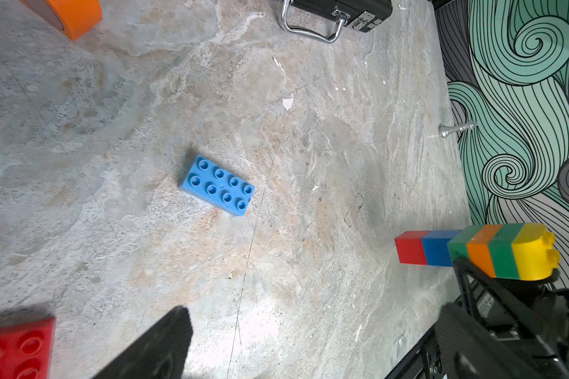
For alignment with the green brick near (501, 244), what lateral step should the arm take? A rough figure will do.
Right: 18 cm
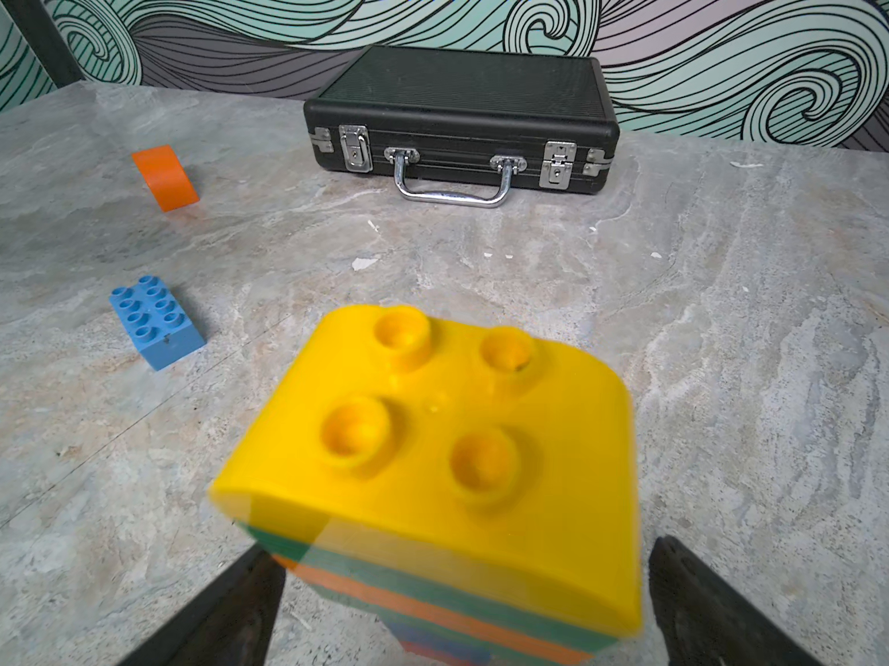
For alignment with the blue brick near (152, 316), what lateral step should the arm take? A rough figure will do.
Left: 20 cm
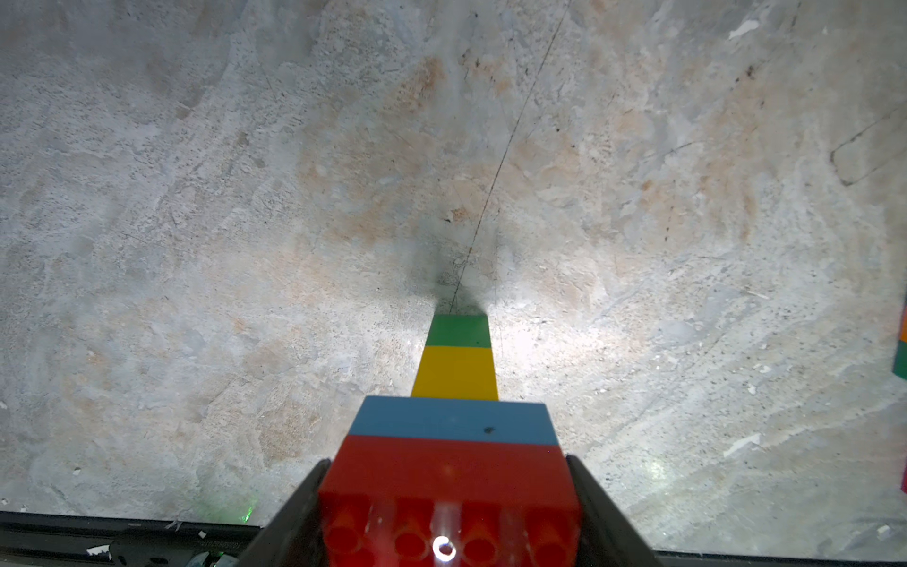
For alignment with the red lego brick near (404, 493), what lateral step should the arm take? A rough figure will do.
Left: 1 cm
